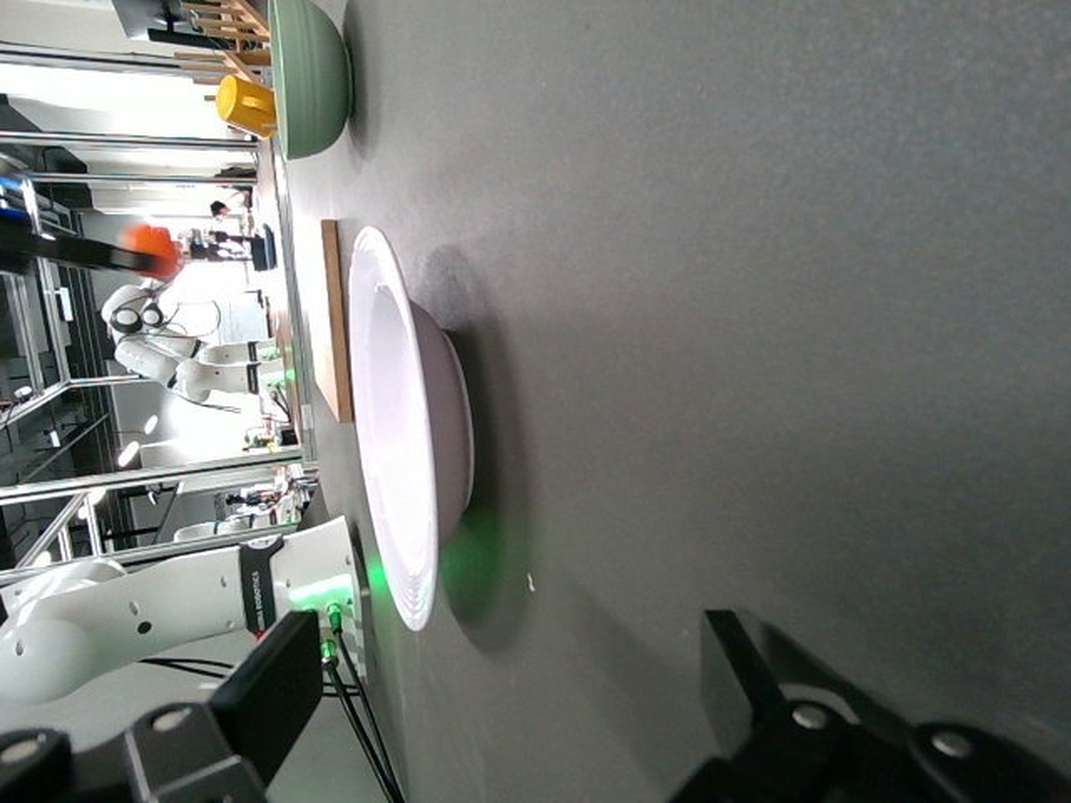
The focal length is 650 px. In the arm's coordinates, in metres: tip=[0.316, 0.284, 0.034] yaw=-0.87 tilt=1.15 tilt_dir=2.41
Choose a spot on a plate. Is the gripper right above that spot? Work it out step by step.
Plate: at (390, 440)
Spot straight below the gripper: (653, 596)
Error right in the image ~ -0.272 m
Error up in the image ~ -0.027 m (measured in the arm's xy plane; from this camera angle, the point appears above the landing spot)
Image right, in the arm's axes = (cos(yaw), sin(yaw)) = (cos(-0.87), sin(-0.87)) = (0.645, -0.764)
Image up, in the arm's axes = (-sin(yaw), cos(yaw)) = (0.764, 0.645)
Move = error right * image right + error up * image up = -0.272 * (0.645, -0.764) + (-0.027) * (0.764, 0.645) = (-0.196, 0.190) m
Target = tip + move = (0.316, 0.284) + (-0.196, 0.190) = (0.120, 0.474) m
Distance to move = sqrt((-0.196)**2 + 0.190**2) = 0.273 m
Lined up (within 0.02 m)? 0.273 >= 0.02, so no
